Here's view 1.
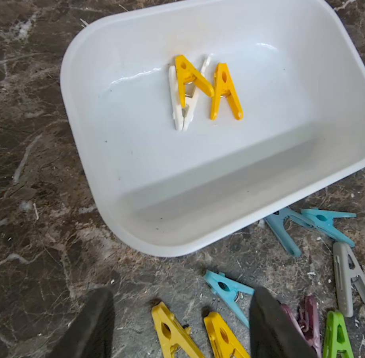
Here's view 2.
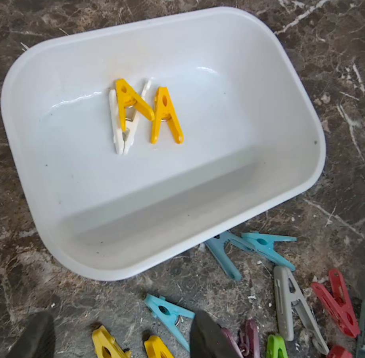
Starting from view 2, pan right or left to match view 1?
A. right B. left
B. left

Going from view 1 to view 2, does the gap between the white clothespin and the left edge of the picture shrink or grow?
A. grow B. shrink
B. shrink

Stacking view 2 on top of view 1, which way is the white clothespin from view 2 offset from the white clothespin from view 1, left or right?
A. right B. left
B. left

